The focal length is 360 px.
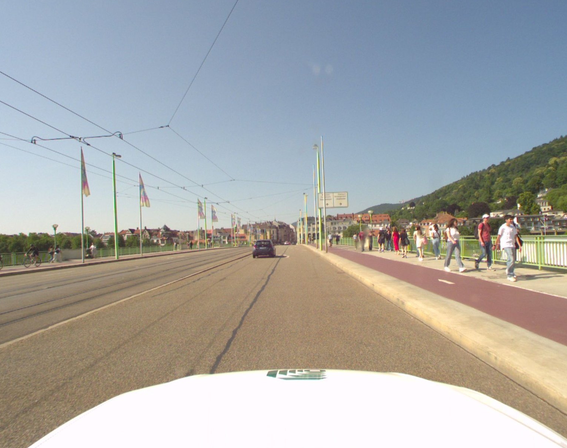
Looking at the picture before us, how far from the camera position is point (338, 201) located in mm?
36327

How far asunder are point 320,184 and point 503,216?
28100mm

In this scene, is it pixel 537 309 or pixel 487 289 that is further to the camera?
pixel 487 289

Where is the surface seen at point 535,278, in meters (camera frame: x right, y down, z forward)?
(6.21, 1.33, 8.74)

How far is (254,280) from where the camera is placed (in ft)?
41.3

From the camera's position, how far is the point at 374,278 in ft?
34.7

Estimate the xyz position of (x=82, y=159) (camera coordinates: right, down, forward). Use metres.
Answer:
(-17.30, -5.50, 31.55)

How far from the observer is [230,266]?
18.9 metres

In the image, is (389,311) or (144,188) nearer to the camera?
(389,311)

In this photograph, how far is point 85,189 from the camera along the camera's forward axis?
103 feet

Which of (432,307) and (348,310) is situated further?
(348,310)

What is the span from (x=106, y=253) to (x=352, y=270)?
1525 inches

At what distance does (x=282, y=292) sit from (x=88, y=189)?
28061mm

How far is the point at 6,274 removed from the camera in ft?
72.6

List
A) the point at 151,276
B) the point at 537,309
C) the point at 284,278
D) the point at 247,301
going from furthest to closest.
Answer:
the point at 151,276 → the point at 284,278 → the point at 247,301 → the point at 537,309

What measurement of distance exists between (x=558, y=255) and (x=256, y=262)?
48.9 feet

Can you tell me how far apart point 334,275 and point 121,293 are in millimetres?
7338

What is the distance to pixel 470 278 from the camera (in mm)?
9464

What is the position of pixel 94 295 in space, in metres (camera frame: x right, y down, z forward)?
(-5.31, 1.97, 10.20)

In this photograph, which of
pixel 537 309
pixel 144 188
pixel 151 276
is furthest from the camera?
pixel 144 188

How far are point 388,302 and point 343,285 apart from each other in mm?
3021

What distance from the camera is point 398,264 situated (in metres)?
14.7

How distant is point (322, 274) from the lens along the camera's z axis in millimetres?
13976
